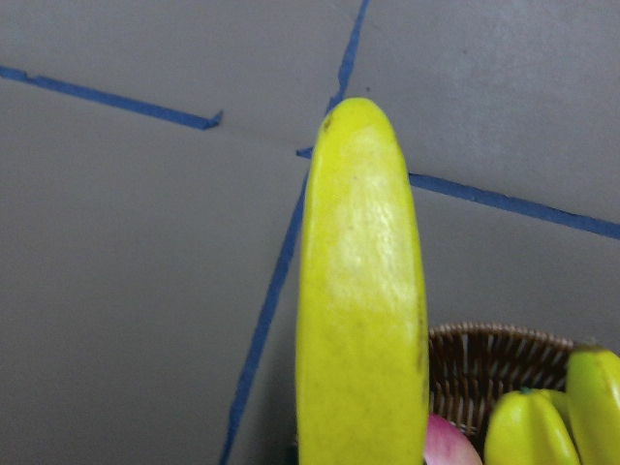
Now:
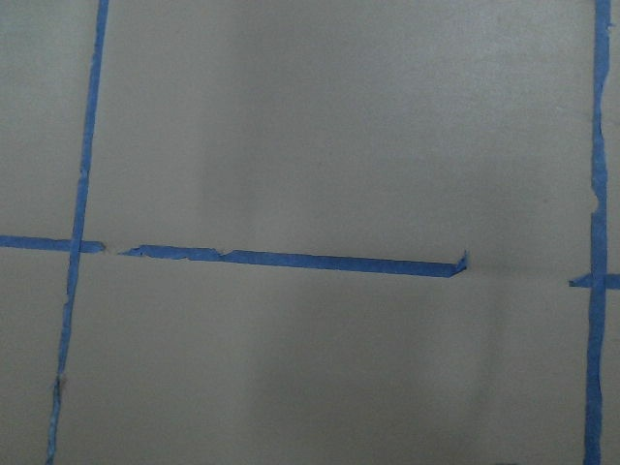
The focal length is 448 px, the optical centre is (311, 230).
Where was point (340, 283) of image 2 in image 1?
[114, 118]
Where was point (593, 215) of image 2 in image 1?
[332, 98]
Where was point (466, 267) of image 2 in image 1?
[218, 124]
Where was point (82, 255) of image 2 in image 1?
out of view
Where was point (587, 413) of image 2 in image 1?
[276, 262]
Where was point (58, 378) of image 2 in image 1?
out of view
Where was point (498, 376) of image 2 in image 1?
[215, 218]
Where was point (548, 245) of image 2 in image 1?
[289, 117]
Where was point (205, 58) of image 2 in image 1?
out of view
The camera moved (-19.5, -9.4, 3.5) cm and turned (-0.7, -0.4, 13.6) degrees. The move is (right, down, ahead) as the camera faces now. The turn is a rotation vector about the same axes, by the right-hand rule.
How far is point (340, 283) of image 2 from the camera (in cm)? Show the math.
Match in image 1: (114, 118)
Lens distortion: small
Without the rotation = (114, 118) rotated by (0.7, 0.4, -13.6) degrees = (96, 162)
Disparity in x = 96 − 340 = -244 px
Pixels from centre = 96 − 311 = -215 px
Depth = (focal length × move right − pixels from centre × move ahead) ÷ disparity = (448 × (-19.5) − (-215) × 3.5) ÷ (-244) = (-8736 − (-752.5)) ÷ (-244) = -7983.5 ÷ (-244) = 32.7 cm
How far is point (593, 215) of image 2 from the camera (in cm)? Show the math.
Match in image 1: (332, 98)
Lens distortion: small
Without the rotation = (332, 98) rotated by (0.7, 0.4, -13.6) degrees = (303, 90)
Disparity in x = 303 − 593 = -290 px
Pixels from centre = 303 − 311 = -8 px
Depth = (focal length × move right − pixels from centre × move ahead) ÷ disparity = (448 × (-19.5) − (-8) × 3.5) ÷ (-290) = (-8736 − (-28)) ÷ (-290) = -8708 ÷ (-290) = 30.0 cm
